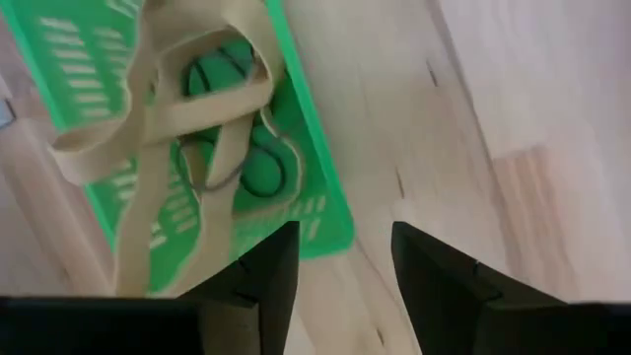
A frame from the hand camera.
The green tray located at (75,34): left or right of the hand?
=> Left, as far as I can tell.
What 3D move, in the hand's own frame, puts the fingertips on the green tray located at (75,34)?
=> Go 12.6 centimetres left, 6.7 centimetres up and 7.0 centimetres forward.
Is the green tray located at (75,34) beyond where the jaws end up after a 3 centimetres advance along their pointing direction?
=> yep
